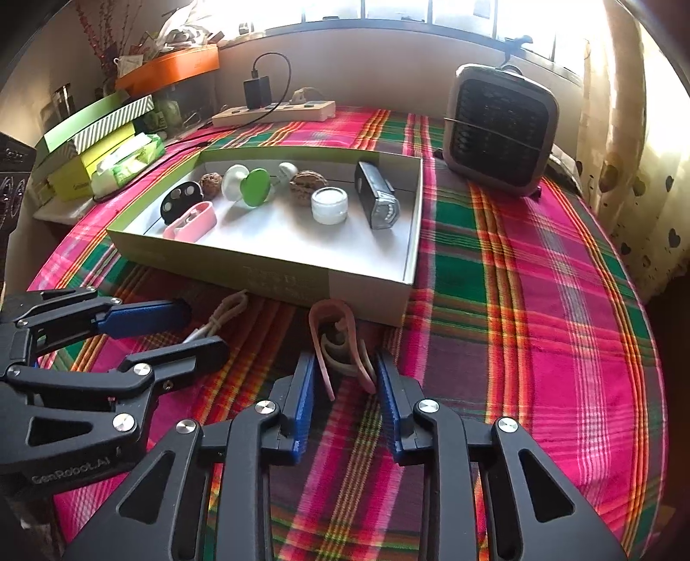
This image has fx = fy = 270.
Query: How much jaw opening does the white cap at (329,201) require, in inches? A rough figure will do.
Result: Close to 1 inch.
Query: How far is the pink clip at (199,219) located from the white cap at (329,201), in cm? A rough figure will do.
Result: Around 10 centimetres.
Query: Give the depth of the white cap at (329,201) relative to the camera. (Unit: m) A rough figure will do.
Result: Around 0.18 metres.
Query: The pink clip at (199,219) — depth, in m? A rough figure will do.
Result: That's 0.18 metres.
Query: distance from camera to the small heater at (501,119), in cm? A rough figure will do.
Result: About 18 centimetres from the camera.
